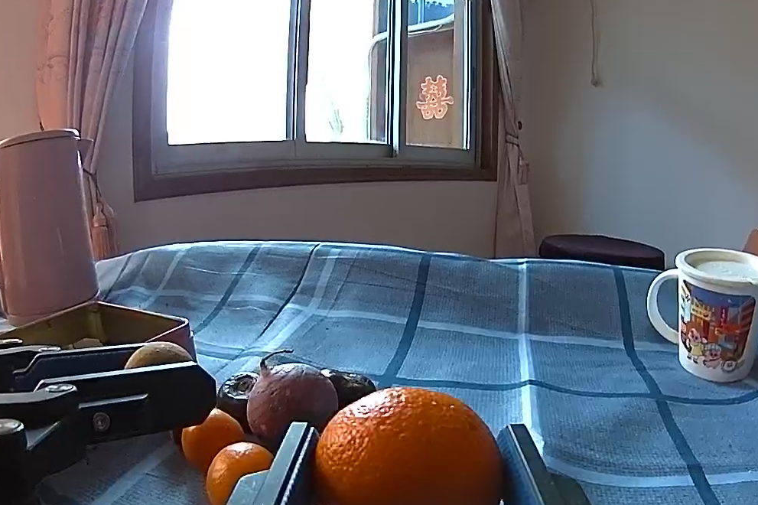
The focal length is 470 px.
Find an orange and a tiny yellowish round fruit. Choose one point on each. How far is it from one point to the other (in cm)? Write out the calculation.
Orange: pixel (405, 464), depth: about 9.5 cm
Tiny yellowish round fruit: pixel (154, 353), depth: about 13.2 cm
Gap across the image: about 8.1 cm
Depth gap = 13.2 - 9.5 = 3.7 cm
Distance = sqrt(gap across the image^2 + depth gap^2) = sqrt(8.1^2 + 3.7^2) = 8.9 cm
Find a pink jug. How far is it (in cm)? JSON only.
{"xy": [44, 274], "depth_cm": 42.9}
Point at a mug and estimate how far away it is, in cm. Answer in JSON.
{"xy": [724, 288], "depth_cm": 30.2}
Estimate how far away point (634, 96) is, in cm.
205.9
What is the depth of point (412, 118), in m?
2.049
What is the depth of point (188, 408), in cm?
12.2
